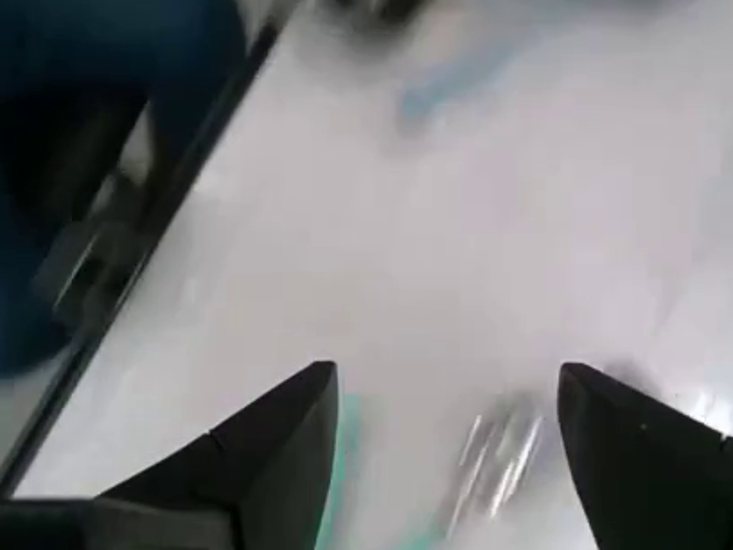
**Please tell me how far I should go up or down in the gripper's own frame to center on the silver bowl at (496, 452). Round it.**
down by 0.13 m

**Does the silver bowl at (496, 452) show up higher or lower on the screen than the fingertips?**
lower

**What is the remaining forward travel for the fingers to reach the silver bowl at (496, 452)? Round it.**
about 0.16 m

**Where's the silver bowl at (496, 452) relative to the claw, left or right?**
right

